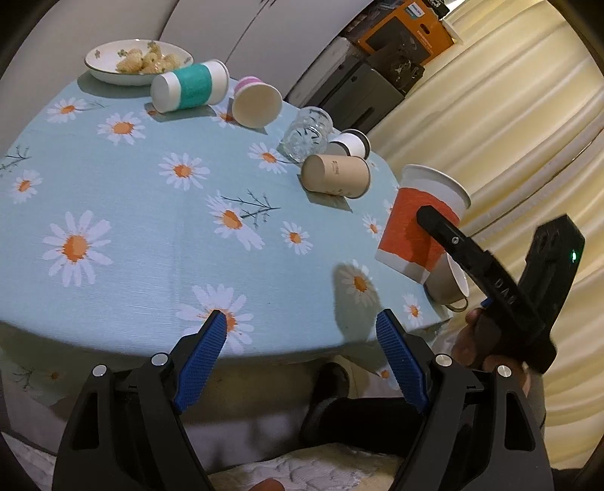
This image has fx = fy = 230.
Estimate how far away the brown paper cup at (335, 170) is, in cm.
31.6
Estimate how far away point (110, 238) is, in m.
0.14
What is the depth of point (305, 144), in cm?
31.7
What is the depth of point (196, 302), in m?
0.16
